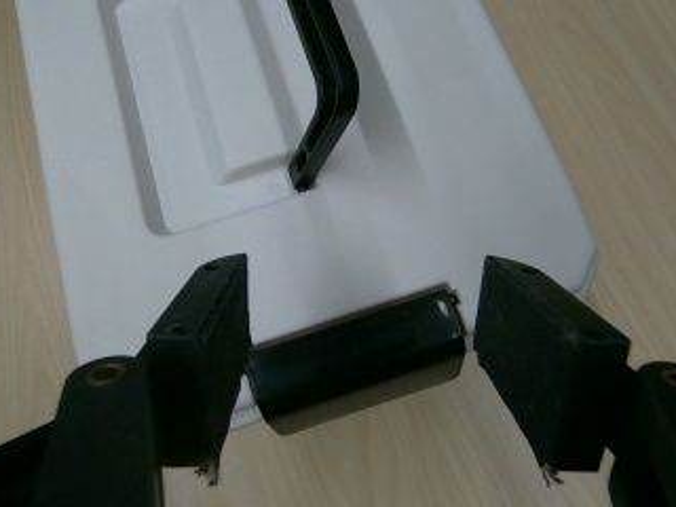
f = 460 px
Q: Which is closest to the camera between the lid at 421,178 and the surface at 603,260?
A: The lid at 421,178.
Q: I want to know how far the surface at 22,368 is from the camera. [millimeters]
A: 281 millimeters.
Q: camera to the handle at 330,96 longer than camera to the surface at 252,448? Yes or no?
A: No.
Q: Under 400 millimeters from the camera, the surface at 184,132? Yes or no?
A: Yes.
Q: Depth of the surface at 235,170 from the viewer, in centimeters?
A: 16 centimeters.
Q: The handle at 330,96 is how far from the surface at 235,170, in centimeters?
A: 5 centimeters.
